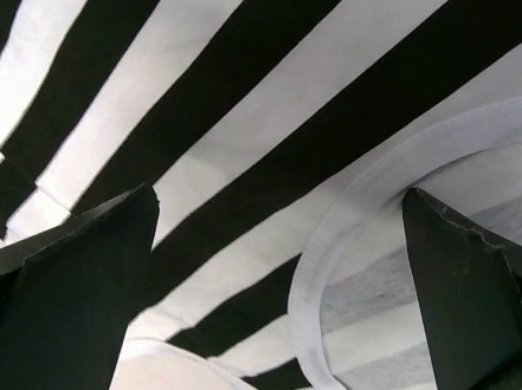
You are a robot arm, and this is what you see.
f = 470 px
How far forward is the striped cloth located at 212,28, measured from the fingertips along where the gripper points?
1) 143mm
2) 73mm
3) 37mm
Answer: 3) 37mm
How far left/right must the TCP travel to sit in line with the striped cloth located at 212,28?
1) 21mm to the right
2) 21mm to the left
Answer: 2) 21mm to the left
